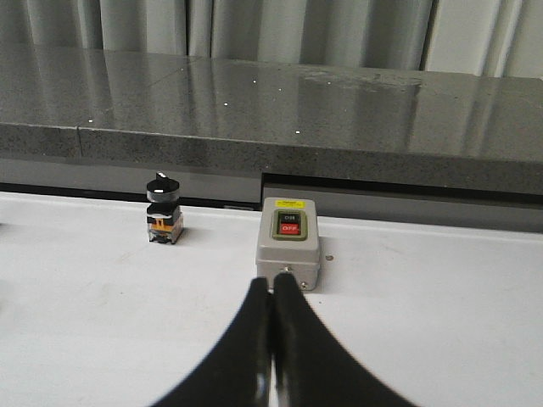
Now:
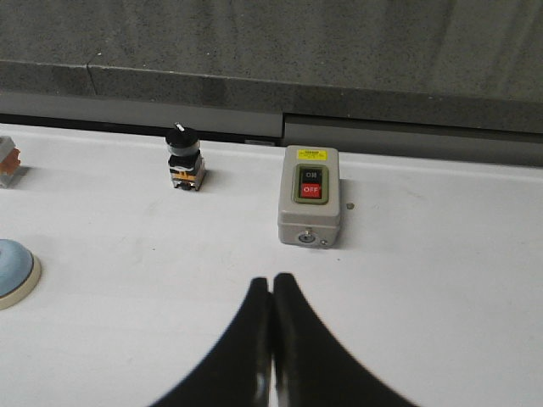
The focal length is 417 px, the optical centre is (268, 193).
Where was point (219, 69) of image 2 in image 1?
[202, 133]
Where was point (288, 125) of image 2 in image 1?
[266, 189]
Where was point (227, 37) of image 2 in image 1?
[211, 115]
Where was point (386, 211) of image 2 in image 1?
[366, 262]
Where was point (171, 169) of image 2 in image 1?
[148, 217]
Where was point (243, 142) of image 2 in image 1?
[222, 207]
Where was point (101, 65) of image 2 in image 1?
[91, 128]
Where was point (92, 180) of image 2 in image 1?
[64, 234]
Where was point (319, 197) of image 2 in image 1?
[298, 233]
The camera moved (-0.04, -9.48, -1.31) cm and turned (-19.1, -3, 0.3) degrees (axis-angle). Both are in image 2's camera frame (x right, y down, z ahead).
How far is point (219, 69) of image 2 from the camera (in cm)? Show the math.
Match in image 1: (202, 133)
Lens distortion: small
Without the rotation = (202, 133) rotated by (19.1, 3, -0.3) degrees = (218, -21)
Parallax in y = -21 - 69 = -90 px
Pixels from centre = -21 - 193 = -214 px
Depth = (focal length × move down - pixels from centre × move ahead) / parallax = (417 × (-9.48) - (-214) × (-1.31)) / (-90) = (-3953.16 - 280.34) / (-90) = -4233.5 / (-90) = 47.0 cm
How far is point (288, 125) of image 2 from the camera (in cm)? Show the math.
Match in image 1: (266, 189)
Lens distortion: small
Without the rotation = (266, 189) rotated by (19.1, 3, -0.3) degrees = (288, 44)
Parallax in y = 44 - 125 = -81 px
Pixels from centre = 44 - 193 = -149 px
Depth = (focal length × move down - pixels from centre × move ahead) / parallax = (417 × (-9.48) - (-149) × (-1.31)) / (-81) = (-3953.16 - 195.19) / (-81) = -4148.35 / (-81) = 51.2 cm
